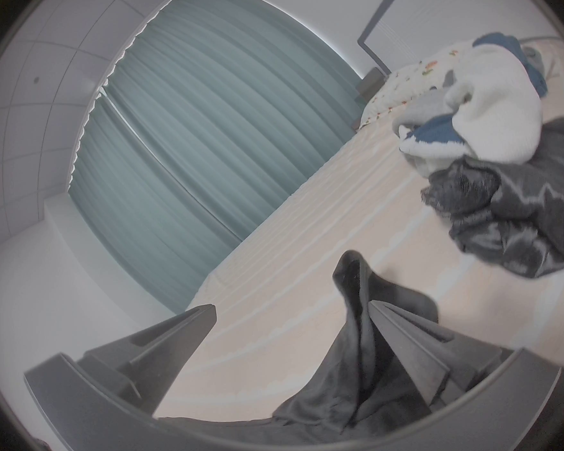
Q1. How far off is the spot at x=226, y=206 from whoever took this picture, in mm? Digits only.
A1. 1384

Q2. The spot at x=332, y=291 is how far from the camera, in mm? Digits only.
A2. 186

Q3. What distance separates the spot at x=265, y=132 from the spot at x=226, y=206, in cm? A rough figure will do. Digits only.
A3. 68

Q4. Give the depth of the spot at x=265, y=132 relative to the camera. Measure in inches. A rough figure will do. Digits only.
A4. 46

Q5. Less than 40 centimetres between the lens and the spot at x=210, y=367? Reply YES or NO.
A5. YES

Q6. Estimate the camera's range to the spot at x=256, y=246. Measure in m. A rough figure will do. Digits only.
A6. 0.67

